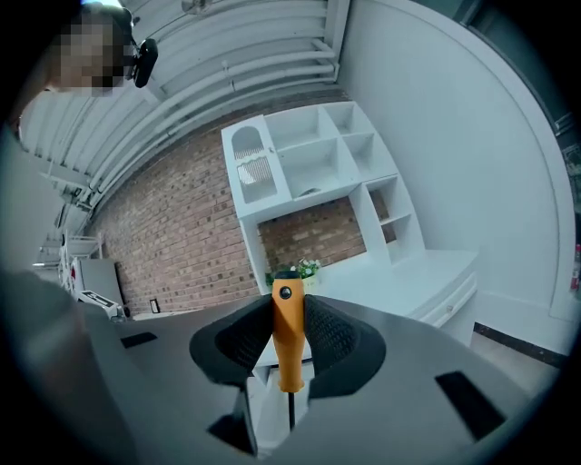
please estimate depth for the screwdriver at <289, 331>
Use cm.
9

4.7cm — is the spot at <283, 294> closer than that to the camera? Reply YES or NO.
NO

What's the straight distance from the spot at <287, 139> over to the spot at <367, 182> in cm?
69

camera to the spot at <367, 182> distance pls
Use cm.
69

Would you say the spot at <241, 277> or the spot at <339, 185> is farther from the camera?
spot at <241, 277>

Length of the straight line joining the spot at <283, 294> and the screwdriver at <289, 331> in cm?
3

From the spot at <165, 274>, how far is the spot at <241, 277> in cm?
82

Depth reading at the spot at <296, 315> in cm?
10

